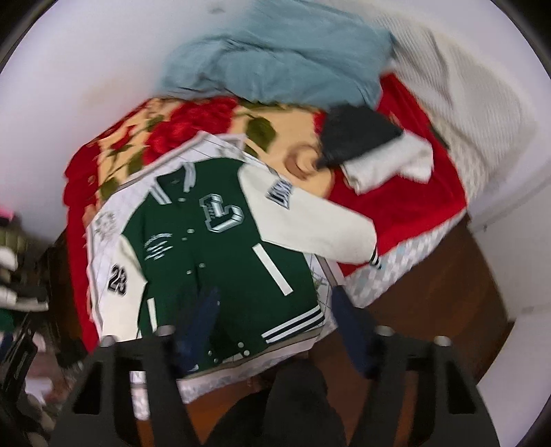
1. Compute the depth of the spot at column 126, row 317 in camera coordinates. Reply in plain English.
About 22 in.
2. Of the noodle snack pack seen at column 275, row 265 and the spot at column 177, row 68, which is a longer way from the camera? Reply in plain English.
I can't find the noodle snack pack in this picture.
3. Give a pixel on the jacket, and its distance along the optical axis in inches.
column 214, row 261, 23 in
